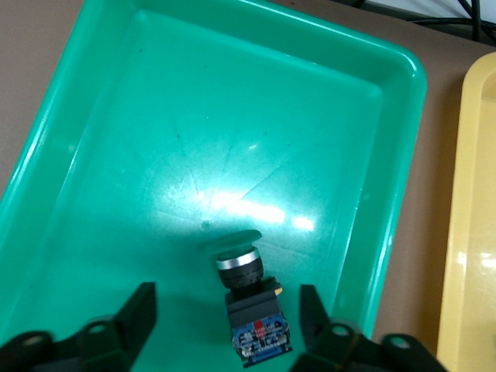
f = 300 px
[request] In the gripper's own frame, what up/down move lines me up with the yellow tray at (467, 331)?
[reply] Down by 5.6 cm
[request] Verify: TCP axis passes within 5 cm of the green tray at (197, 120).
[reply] No
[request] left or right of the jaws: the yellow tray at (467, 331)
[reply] right
